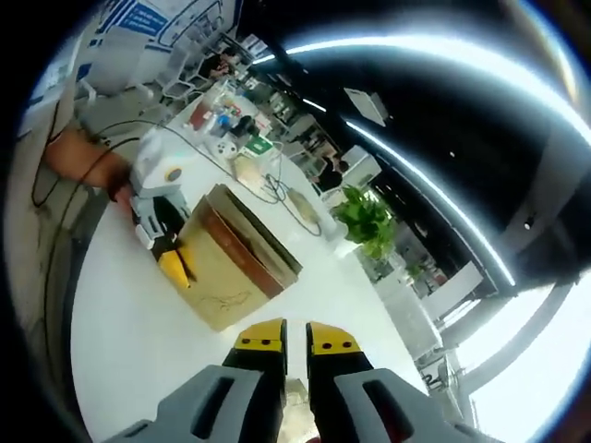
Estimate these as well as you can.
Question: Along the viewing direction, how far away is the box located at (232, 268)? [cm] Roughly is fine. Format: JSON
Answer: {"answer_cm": 19}

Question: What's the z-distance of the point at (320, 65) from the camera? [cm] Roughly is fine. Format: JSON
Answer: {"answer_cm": 354}

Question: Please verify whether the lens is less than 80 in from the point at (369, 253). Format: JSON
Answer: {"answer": true}

